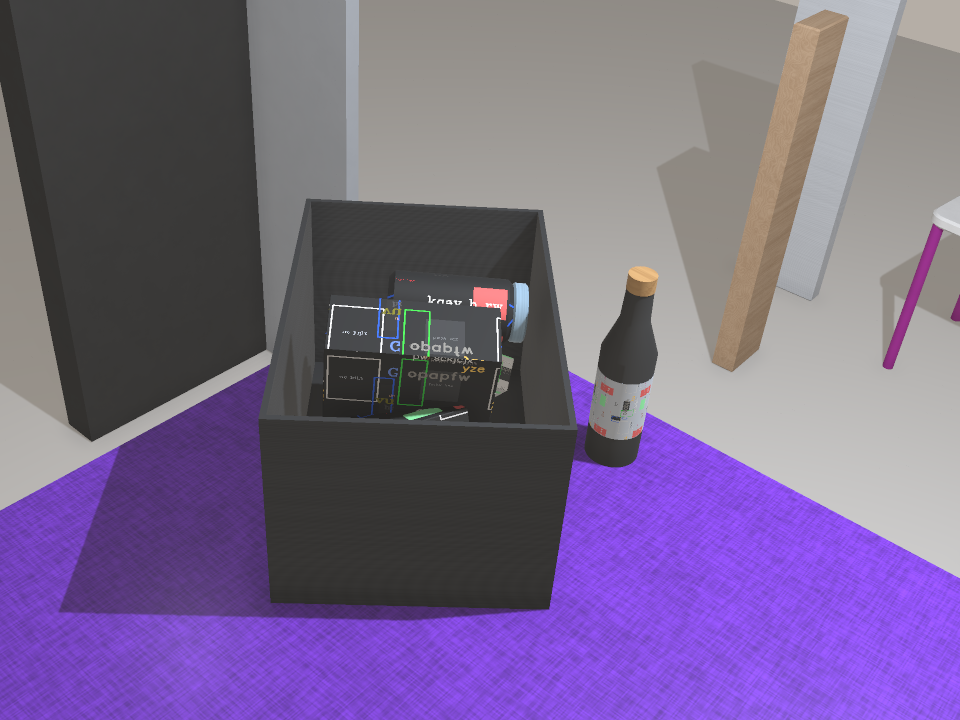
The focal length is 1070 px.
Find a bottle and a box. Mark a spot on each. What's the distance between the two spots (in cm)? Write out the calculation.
Bottle: pixel (624, 376), depth ≈ 111.0 cm
Box: pixel (409, 357), depth ≈ 96.4 cm
Offset in the image plane ≈ 21.3 cm
Depth offset = 111.0 - 96.4 = 14.6 cm
Distance = √(offset in the image plane² + depth offset²) = √(21.3² + 14.6²) = 25.8 cm
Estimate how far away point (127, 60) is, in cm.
206.4
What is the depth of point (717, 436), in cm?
258.9
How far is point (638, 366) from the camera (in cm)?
110.2
